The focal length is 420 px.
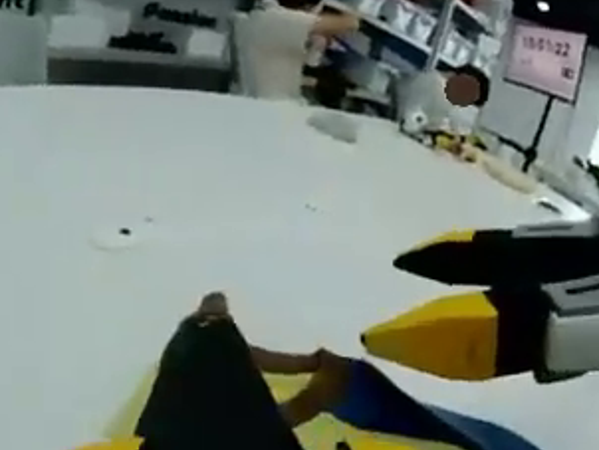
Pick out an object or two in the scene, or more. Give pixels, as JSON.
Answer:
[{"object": "garment", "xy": [473, 449]}]

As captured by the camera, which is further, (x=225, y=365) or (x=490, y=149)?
(x=490, y=149)

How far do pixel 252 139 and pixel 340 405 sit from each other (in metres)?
0.537

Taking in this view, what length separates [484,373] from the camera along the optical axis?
129mm

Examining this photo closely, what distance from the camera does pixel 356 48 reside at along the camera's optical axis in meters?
3.536

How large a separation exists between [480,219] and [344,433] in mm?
604

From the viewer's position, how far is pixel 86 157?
0.441 meters

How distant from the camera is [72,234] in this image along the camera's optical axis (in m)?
0.303

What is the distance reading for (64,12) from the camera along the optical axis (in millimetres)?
1589

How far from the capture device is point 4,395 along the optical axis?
16.0 cm

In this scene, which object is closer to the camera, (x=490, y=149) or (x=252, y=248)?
(x=252, y=248)

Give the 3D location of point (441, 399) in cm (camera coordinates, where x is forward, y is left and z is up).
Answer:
(26.8, -10.4, -12.0)

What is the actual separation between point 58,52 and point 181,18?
112.6 centimetres

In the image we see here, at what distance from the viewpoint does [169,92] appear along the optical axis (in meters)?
0.877

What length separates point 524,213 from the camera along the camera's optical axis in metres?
0.934

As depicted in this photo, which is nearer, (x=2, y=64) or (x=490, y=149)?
(x=2, y=64)

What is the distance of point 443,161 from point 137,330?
1038 millimetres

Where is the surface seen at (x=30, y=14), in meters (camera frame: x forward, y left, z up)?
(1.750, 1.410, 1.203)
